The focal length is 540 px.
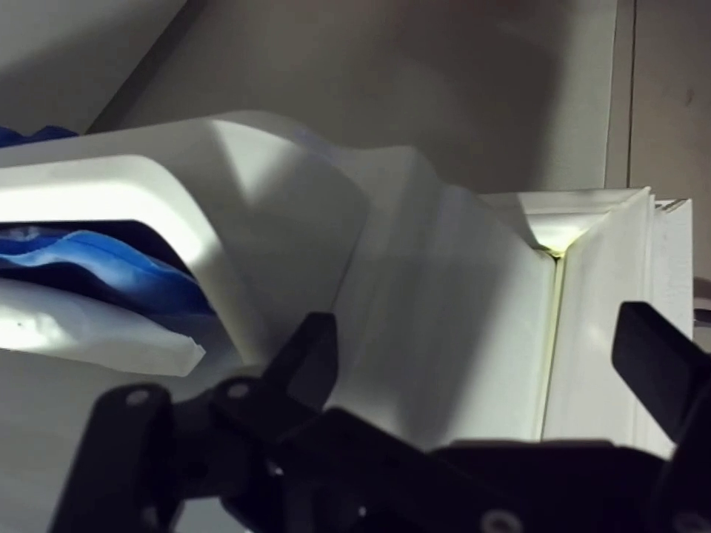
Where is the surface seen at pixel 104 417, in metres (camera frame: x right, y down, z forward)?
(-0.046, 0.028, 0.102)

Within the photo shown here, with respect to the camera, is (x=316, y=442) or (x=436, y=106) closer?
(x=316, y=442)

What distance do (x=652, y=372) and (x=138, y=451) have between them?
0.405ft

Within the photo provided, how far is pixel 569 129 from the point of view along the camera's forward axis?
101.9 centimetres

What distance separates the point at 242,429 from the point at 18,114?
0.692m

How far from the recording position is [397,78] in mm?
1010

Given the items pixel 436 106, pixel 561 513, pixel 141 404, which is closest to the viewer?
pixel 561 513

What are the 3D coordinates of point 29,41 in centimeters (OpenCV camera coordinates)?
(-36.8, -25.6, 62.6)

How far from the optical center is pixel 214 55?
0.954 metres

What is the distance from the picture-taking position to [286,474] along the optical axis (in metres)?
0.101

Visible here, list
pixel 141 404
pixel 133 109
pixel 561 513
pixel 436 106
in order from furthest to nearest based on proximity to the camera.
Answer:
pixel 436 106, pixel 133 109, pixel 141 404, pixel 561 513

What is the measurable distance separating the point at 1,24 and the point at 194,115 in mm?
327

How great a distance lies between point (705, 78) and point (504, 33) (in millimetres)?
455

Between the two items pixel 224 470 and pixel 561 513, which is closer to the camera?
pixel 561 513

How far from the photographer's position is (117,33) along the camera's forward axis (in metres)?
0.782

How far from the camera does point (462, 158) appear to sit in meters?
0.942

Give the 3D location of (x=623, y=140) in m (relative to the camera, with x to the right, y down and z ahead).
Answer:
(0.514, -0.242, 1.027)

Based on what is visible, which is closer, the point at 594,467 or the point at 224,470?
the point at 594,467

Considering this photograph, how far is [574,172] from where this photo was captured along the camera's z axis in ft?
3.173

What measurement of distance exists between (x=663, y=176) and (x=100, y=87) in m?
0.970

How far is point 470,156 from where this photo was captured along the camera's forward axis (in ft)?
3.108

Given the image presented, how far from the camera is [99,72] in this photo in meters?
0.775

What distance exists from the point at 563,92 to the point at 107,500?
114.7cm
